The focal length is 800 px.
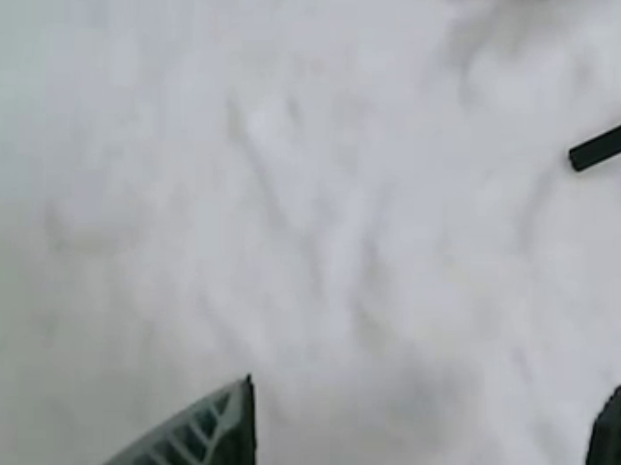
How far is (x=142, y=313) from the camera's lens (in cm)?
17.1

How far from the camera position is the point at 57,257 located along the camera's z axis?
179 mm

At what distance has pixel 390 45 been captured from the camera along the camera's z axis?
173 mm

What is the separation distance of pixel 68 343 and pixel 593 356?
0.351 feet

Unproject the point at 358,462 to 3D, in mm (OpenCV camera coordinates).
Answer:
(9, 44, 153)

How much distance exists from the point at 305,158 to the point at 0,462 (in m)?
0.09

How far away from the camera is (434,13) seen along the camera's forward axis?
0.17 m

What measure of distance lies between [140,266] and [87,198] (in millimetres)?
21

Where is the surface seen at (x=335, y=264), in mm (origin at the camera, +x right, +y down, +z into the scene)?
(5, 6, 164)

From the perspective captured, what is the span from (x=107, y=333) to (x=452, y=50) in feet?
0.31

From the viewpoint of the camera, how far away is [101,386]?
16.9cm

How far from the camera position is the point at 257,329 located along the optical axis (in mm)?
164

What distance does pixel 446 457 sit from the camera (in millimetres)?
150

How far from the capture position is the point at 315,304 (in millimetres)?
163

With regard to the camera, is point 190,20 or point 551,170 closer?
point 551,170

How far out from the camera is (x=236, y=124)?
0.18 meters

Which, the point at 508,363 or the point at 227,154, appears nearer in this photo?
the point at 508,363

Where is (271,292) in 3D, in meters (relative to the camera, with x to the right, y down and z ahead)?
(-0.008, 0.012, 0.165)

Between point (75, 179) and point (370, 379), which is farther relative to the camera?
point (75, 179)

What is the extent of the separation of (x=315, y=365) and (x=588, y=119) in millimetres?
72

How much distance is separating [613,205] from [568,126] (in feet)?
0.06
